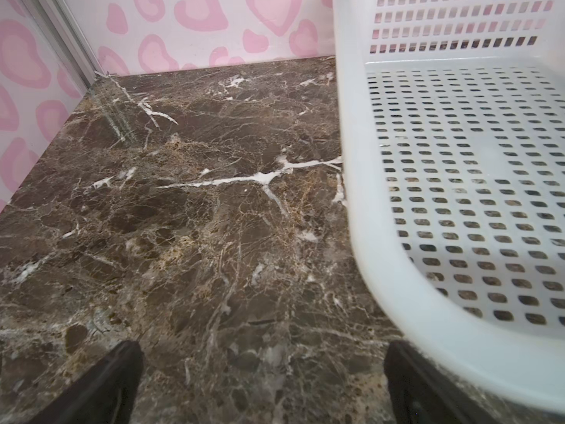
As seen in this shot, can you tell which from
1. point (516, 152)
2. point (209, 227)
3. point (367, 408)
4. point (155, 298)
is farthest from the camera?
point (516, 152)

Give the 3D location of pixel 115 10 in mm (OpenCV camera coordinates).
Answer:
(-208, -233, 301)

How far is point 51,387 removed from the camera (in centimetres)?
14.7

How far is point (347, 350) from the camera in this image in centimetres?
15.7

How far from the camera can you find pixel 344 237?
0.197 meters

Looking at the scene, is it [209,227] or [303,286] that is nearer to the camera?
[303,286]

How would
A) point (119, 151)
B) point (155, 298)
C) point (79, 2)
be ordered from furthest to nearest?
1. point (79, 2)
2. point (119, 151)
3. point (155, 298)

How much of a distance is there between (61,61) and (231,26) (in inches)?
9.66

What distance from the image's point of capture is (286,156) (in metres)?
0.246

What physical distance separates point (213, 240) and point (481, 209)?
19.8 centimetres

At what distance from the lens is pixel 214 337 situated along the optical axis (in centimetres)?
16.1

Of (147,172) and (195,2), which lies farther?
(195,2)

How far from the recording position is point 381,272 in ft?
0.300

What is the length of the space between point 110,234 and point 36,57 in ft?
0.983

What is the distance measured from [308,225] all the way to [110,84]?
0.343 m

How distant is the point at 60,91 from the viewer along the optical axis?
0.334 m

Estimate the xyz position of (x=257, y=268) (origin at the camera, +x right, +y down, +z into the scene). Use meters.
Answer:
(-0.019, 0.038, 0.186)

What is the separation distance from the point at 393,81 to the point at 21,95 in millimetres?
464

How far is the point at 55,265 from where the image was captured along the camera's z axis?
0.191m

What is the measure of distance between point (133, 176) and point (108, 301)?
11.3 centimetres

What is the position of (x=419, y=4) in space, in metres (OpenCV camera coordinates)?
(0.140, -0.201, 0.276)

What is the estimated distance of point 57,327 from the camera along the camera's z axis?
0.166m
